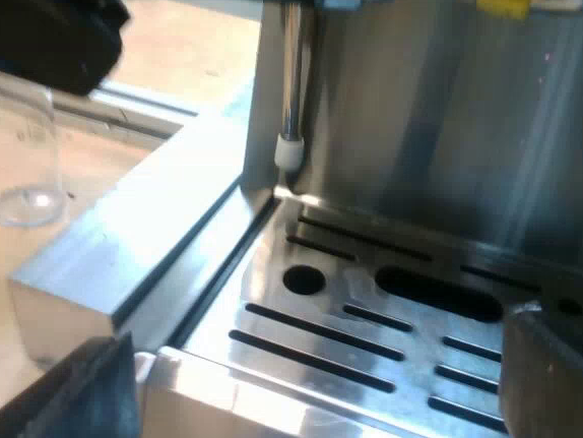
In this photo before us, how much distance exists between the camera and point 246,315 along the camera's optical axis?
0.25m

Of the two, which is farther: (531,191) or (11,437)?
(531,191)

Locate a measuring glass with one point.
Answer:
(23, 153)

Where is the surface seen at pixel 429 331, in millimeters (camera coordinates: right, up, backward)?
(56, -46, -249)

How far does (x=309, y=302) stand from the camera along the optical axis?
0.842 ft

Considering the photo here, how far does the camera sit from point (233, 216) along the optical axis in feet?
1.00

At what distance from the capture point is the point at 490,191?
0.28m

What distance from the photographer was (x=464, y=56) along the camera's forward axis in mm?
252

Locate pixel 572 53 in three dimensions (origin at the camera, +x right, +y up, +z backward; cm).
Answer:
(10.8, 6.4, -23.9)

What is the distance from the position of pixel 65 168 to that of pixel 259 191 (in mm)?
166

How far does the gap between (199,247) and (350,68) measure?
105 millimetres

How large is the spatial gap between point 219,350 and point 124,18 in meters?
0.12

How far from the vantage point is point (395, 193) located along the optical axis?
296 mm

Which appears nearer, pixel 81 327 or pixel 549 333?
pixel 549 333

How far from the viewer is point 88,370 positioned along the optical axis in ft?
0.29

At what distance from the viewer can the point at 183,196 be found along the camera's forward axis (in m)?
0.32

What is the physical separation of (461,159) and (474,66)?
42 millimetres

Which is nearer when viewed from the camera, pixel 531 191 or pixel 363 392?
pixel 363 392
